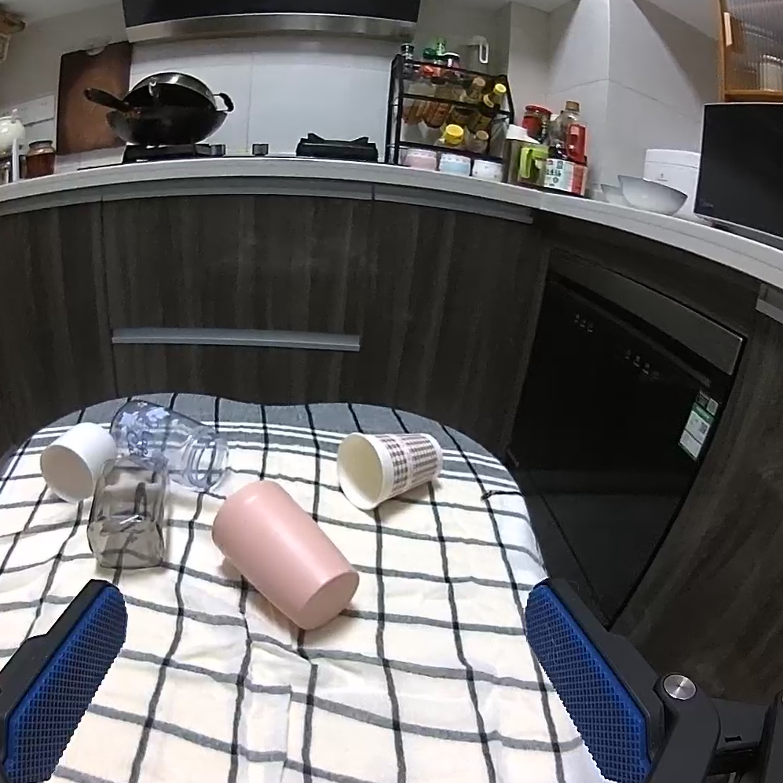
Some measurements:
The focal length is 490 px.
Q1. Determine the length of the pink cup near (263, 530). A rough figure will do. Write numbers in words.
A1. one hundred twenty millimetres

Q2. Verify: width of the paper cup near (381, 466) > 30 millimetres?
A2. yes

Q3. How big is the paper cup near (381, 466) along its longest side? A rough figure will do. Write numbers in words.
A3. one hundred six millimetres

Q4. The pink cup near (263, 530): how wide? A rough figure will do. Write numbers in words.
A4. sixty-six millimetres

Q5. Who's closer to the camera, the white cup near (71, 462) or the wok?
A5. the white cup

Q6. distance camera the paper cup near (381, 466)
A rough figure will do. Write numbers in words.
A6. four hundred thirty-nine millimetres

